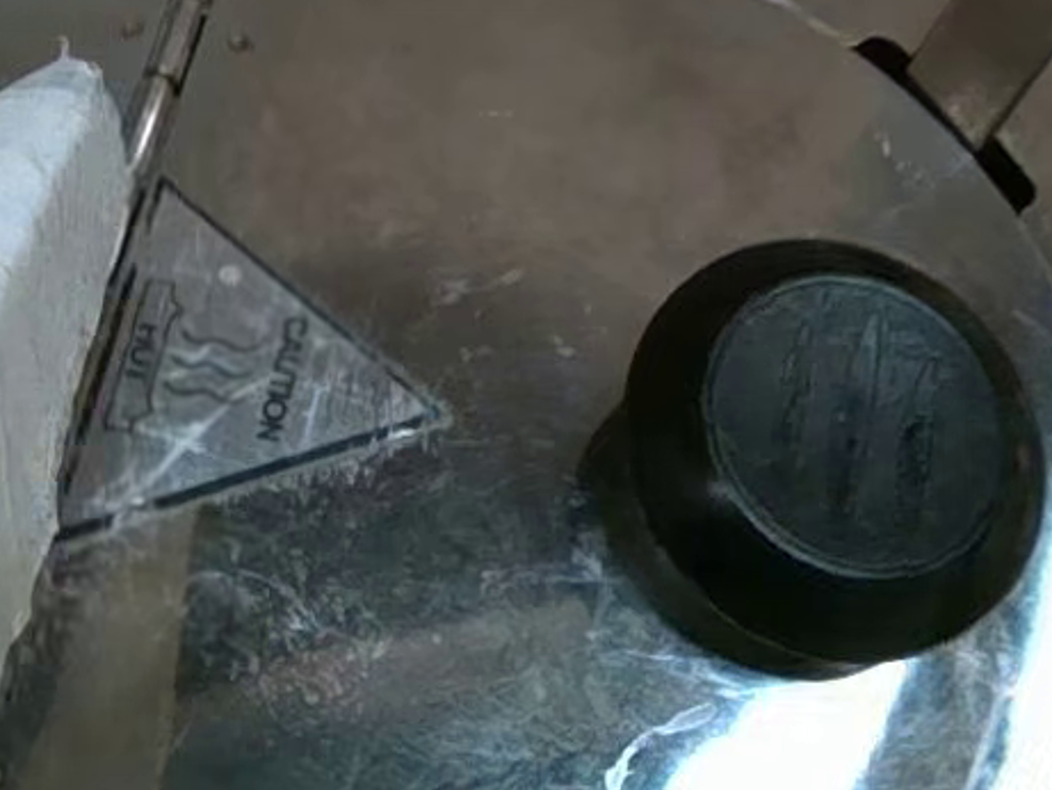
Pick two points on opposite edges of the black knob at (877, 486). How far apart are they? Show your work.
True size ≈ 4.5 cm
Edges: (628, 379), (1028, 552)
Size in the image = √((1028 − 628)² + (552 − 379)²) = 436 px
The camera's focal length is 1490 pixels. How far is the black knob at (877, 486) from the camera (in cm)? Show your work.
Depth = focal length × true size / size in the image = 1490 × 4.5 / 436 = 15.4 cm
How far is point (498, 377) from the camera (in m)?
0.171
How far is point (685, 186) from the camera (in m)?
0.189
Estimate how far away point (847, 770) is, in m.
0.156
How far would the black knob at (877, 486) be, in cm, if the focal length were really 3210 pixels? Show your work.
Depth = focal length × true size / size in the image = 3210 × 4.5 / 436 = 33.1 cm
